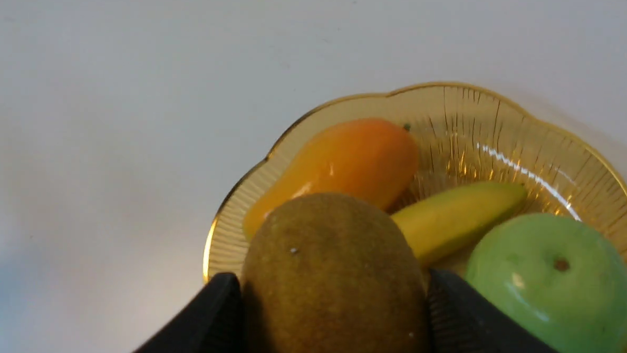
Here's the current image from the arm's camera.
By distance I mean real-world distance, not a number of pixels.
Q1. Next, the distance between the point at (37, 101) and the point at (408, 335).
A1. roughly 51.5 cm

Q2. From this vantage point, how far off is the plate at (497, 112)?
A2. roughly 32.4 cm

